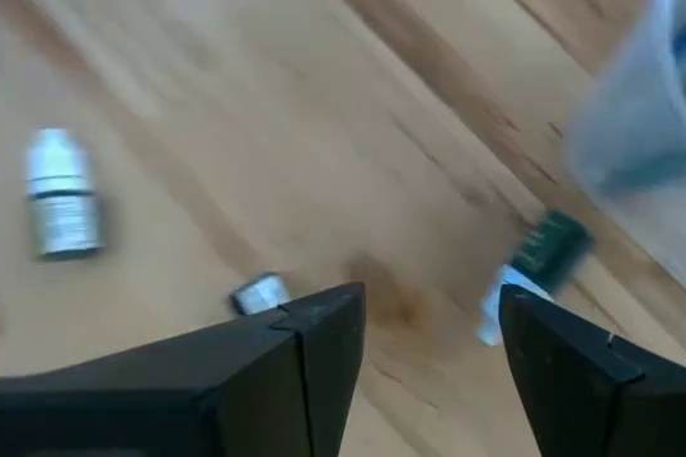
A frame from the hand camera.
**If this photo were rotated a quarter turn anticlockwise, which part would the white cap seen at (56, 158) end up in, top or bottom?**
Bottom.

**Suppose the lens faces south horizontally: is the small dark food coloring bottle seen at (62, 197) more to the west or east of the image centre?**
East.

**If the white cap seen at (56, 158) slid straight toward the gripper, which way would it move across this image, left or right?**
Right.

